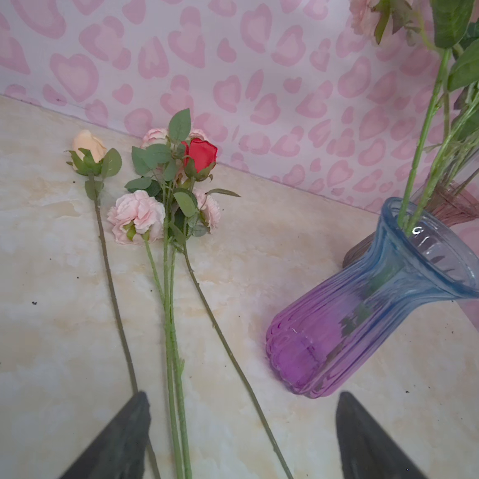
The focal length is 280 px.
[request] Turn the picture a quarter turn counterclockwise: would the red rose @ column 202, row 151 be above or below the vase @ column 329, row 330?
[reply] below
[request] If the image were rotated a full 360 degrees, which side would the vase be on, right or left?
[reply] right
[request] If the camera image were accidentally flipped horizontally twice, which side of the gripper would the red rose @ column 202, row 151 be on, left or right?
[reply] left
[request] If both were identical tools, which would look larger to this wrist camera, the red rose @ column 202, row 151 or the vase?
[reply] the vase
